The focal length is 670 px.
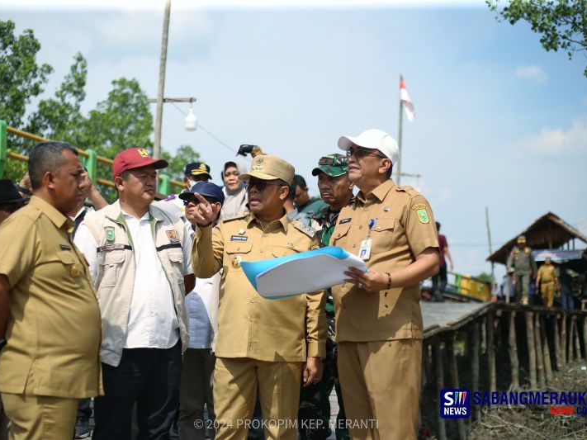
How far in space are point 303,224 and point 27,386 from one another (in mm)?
2160

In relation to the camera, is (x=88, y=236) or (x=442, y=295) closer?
(x=88, y=236)

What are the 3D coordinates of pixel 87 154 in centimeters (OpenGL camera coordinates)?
(-377, 119, -1225)

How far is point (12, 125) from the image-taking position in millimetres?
24037

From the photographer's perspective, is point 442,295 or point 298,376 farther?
point 442,295

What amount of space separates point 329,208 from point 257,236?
1242 millimetres

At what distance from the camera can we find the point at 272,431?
13.6 ft

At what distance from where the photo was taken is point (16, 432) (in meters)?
3.21

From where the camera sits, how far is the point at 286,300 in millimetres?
4328

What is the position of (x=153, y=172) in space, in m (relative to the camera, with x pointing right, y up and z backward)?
(-0.95, 0.32, -4.55)

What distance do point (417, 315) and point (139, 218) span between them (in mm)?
1925

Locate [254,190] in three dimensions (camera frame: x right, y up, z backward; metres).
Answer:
(-0.26, 0.20, -4.51)

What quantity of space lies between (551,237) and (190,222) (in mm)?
24099

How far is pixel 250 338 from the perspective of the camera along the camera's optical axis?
4146mm

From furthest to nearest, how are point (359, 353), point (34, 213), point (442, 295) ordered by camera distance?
1. point (442, 295)
2. point (359, 353)
3. point (34, 213)

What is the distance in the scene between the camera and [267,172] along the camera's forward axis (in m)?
4.45

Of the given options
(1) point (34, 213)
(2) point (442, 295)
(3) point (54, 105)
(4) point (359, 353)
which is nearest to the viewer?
(1) point (34, 213)

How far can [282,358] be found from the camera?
419 centimetres

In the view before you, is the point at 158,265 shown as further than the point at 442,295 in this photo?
No

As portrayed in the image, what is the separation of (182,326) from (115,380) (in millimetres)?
557

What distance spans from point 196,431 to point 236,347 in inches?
55.8

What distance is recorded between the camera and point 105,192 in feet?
96.9

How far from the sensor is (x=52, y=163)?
11.5 feet
